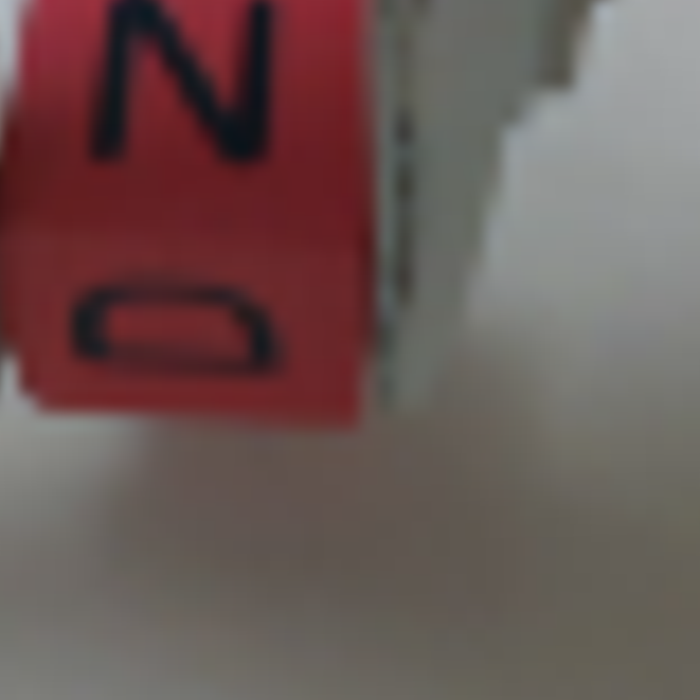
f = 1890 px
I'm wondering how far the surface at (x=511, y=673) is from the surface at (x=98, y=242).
6.4 centimetres
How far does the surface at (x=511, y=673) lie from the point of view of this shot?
20.3 centimetres
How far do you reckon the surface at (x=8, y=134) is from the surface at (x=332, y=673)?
6.7 centimetres
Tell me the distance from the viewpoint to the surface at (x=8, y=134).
19.5 centimetres
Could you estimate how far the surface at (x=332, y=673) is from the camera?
20.3 centimetres
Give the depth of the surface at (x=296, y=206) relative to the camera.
19.2 centimetres
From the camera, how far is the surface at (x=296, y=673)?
20.3 centimetres
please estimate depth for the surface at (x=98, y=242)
19.0 centimetres
